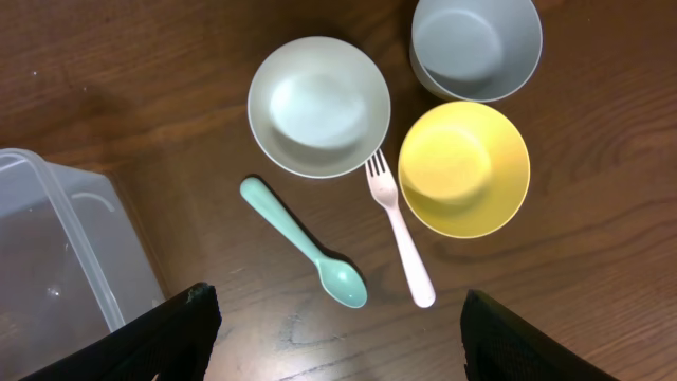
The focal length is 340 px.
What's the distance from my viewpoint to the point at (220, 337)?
32.1 centimetres
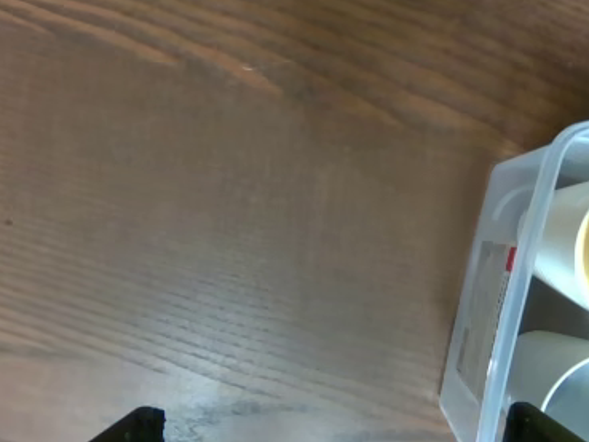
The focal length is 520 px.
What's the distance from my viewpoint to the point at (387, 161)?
31.6 centimetres
